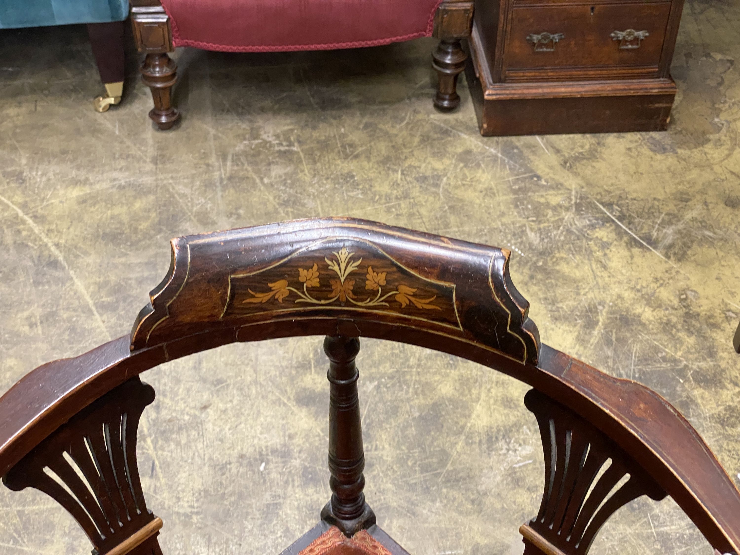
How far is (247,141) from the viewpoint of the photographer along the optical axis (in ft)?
7.94

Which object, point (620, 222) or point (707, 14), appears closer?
point (620, 222)

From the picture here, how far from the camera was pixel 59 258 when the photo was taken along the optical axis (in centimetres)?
205

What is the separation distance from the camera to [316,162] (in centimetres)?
235

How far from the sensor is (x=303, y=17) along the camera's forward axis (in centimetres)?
217

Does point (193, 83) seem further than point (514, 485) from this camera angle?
Yes

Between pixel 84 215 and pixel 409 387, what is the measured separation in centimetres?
107

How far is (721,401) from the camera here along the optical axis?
5.64 ft

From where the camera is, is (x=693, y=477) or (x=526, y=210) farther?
(x=526, y=210)

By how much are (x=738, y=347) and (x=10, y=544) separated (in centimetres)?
162

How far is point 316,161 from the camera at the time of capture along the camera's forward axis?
235 cm

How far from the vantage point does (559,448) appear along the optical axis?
2.49 feet

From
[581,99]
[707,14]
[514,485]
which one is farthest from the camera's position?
[707,14]

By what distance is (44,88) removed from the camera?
8.62 feet

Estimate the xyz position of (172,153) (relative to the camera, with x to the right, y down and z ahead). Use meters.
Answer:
(-0.60, -0.38, 2.38)

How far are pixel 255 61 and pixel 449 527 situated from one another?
186 cm

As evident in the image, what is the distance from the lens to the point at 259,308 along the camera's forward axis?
0.68 m

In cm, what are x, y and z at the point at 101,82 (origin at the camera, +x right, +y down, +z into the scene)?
(-92, -67, 267)

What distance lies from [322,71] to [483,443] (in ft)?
5.11

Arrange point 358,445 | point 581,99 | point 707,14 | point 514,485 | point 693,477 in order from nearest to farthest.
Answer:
point 693,477 < point 358,445 < point 514,485 < point 581,99 < point 707,14

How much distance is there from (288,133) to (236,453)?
1157mm

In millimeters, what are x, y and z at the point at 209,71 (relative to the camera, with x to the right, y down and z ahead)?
(-562, -721, 2727)

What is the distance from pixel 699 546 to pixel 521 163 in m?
1.24
